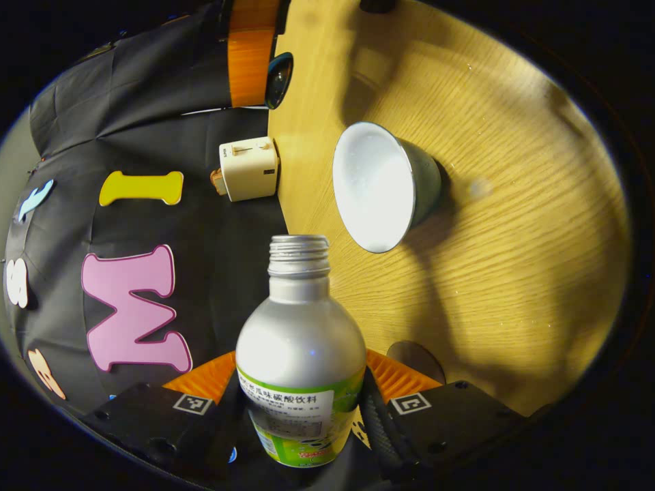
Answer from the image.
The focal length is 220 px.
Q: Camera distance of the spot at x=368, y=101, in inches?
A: about 6.3 in
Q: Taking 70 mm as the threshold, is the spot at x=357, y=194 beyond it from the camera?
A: yep
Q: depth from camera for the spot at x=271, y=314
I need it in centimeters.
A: about 8.7 cm
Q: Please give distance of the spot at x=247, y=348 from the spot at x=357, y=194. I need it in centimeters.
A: about 12.4 cm
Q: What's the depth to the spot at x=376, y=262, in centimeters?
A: about 23.3 cm
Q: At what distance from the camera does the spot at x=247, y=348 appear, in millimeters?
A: about 81 mm
